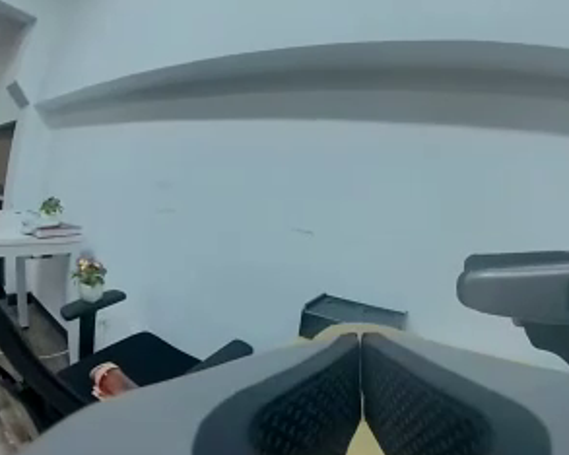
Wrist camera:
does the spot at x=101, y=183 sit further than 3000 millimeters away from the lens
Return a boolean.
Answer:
False
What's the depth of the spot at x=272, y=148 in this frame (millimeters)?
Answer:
917 millimeters.
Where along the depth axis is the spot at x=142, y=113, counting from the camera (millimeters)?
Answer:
1250 millimeters.
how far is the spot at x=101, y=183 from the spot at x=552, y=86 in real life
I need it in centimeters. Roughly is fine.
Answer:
182 centimeters.
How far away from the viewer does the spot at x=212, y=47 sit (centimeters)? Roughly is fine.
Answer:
87 centimeters.
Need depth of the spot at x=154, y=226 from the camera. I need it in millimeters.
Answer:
1166 millimeters.
